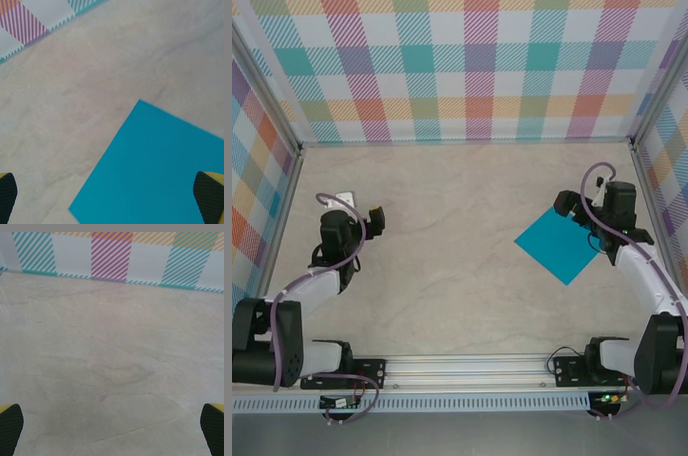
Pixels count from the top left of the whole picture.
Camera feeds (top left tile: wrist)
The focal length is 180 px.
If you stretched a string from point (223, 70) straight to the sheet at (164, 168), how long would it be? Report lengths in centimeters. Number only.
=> 14.8
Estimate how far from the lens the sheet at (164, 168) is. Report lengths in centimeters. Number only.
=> 23.2
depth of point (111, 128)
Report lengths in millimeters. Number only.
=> 283
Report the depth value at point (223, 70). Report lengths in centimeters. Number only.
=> 24.5
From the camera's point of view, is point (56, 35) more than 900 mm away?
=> No.
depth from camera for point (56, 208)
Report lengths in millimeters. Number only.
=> 275
